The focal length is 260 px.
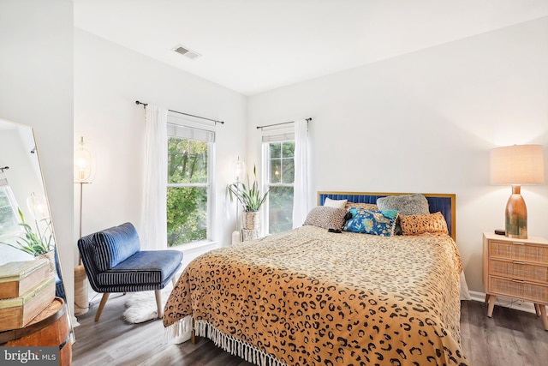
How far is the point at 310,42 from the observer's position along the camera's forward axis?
2893 mm

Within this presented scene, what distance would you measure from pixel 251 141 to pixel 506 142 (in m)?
3.48

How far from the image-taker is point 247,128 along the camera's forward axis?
4.71 m

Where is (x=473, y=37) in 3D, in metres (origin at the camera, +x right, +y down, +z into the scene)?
(2.19, -1.59, 2.79)

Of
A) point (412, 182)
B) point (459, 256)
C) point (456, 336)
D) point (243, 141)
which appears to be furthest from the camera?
point (243, 141)

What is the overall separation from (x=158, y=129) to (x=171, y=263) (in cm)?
170

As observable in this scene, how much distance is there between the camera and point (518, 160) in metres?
2.29

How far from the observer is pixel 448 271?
5.89 feet

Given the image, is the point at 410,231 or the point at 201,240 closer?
the point at 410,231

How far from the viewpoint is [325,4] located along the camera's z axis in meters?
2.28

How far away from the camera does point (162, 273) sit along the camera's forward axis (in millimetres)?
2258

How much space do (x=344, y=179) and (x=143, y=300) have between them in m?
2.88

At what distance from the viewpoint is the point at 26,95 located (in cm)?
194

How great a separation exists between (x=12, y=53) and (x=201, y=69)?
2.03m

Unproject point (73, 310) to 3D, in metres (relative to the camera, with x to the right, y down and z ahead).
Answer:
(-1.75, 1.11, 2.23)

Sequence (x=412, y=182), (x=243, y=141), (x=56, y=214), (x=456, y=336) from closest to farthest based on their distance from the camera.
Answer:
(x=456, y=336)
(x=56, y=214)
(x=412, y=182)
(x=243, y=141)

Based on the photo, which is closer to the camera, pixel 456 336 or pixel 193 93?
pixel 456 336

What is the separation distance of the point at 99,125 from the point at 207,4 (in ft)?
5.58

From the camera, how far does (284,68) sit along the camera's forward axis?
355cm

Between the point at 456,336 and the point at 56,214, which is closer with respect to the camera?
the point at 456,336

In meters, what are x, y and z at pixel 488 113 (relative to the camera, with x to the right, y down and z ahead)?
(2.30, -0.74, 2.73)

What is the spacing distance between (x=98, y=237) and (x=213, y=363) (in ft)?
4.75

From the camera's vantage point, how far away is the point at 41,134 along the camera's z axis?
6.62 ft
